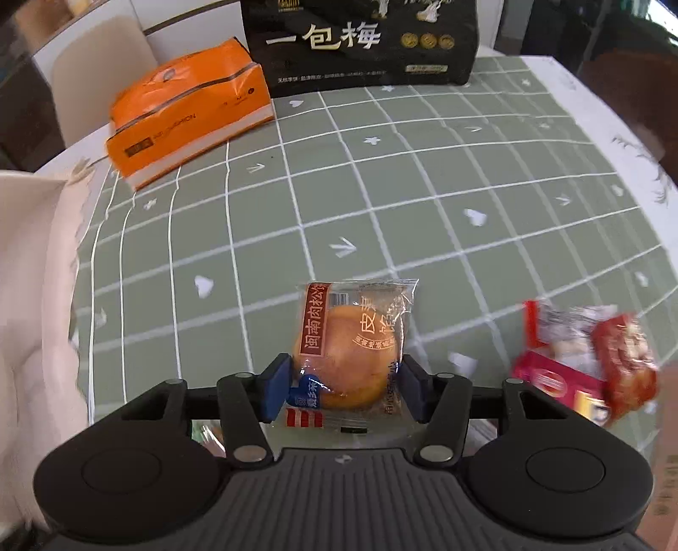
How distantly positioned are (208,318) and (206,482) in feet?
0.529

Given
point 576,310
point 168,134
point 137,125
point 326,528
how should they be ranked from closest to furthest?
point 326,528, point 576,310, point 137,125, point 168,134

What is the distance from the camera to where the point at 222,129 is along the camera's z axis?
24.3cm

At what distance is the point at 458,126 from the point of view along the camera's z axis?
0.254 metres

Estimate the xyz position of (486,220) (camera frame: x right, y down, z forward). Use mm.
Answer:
(105, -48, 211)

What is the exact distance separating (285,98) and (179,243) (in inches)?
7.39

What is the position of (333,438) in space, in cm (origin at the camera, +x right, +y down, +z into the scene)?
(-0.5, 8.3, 15.9)

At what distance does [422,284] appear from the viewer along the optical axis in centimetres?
19.3

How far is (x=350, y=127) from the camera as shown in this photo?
256 mm

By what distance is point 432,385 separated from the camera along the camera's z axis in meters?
0.097

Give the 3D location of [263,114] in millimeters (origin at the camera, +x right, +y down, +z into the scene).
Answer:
(-72, -158, 254)

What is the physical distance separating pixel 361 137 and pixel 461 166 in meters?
0.087

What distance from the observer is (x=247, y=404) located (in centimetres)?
7.5

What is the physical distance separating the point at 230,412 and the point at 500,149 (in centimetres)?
28.8

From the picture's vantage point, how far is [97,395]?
0.555 feet

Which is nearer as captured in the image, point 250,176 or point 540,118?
point 250,176

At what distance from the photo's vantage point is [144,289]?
0.201 metres

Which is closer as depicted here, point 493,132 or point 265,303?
point 265,303

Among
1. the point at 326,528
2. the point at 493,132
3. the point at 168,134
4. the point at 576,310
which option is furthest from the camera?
the point at 493,132

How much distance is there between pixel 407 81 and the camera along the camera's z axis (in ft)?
0.914

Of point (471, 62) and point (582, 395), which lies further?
point (471, 62)

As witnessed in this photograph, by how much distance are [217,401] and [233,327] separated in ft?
0.366

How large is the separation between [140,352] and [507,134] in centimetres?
36.2
